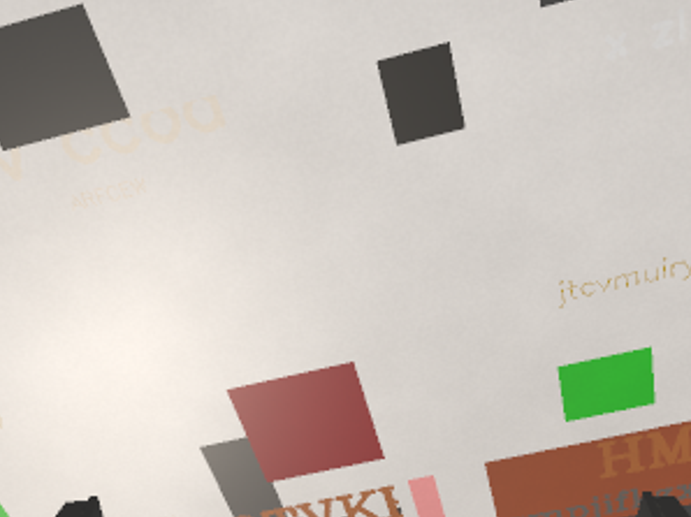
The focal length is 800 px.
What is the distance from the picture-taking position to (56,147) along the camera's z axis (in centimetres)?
13.8

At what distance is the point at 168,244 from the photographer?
0.482ft

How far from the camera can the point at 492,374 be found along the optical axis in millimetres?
160

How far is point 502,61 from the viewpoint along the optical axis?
0.132m

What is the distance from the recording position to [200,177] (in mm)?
141

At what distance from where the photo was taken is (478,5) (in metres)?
0.128

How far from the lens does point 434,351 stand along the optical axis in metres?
0.158

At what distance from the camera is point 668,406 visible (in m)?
0.165

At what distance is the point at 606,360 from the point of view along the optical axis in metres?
0.159
